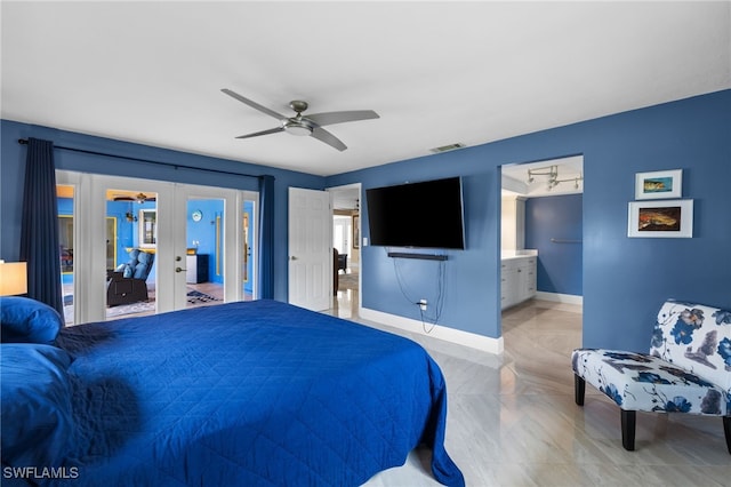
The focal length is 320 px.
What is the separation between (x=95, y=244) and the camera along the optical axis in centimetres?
352

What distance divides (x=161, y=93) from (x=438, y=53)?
2027 mm

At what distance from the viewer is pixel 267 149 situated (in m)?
3.94

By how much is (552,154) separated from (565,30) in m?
1.73

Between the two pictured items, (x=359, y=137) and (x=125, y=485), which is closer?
(x=125, y=485)

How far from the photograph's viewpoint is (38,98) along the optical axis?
2.49 m

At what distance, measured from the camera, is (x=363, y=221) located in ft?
16.8

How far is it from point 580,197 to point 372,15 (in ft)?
19.6

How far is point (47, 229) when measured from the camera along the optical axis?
3.05 meters

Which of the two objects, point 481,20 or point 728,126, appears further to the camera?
point 728,126

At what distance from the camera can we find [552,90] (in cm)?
237

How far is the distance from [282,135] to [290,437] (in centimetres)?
293

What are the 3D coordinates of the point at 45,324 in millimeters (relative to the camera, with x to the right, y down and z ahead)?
(-1553, 390, 1550)

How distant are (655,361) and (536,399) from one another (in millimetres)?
850

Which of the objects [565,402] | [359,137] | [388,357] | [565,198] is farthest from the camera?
[565,198]

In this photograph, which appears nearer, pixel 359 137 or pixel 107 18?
pixel 107 18

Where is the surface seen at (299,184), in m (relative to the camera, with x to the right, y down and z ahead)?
(-1.09, -0.98, 5.31)

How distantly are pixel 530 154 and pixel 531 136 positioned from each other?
7.4 inches

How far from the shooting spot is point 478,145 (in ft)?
12.4

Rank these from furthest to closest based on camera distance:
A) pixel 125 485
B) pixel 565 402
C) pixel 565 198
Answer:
pixel 565 198, pixel 565 402, pixel 125 485

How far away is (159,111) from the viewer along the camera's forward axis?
2748mm

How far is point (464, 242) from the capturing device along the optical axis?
12.5 feet

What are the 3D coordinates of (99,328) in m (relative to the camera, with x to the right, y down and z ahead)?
(-1.76, 0.56, 2.12)
